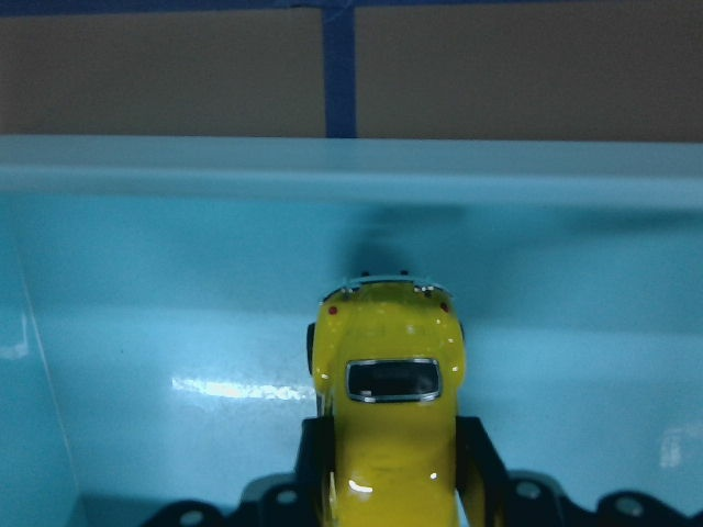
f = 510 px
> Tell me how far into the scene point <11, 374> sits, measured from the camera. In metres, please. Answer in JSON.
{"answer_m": 0.195}
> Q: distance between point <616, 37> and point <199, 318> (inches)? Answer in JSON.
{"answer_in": 6.6}
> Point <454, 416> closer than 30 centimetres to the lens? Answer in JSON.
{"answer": true}
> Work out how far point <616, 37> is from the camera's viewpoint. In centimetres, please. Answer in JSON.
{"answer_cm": 14.8}
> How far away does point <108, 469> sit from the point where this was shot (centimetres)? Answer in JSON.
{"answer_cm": 22.7}
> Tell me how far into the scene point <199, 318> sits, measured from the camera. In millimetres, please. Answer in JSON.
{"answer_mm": 194}
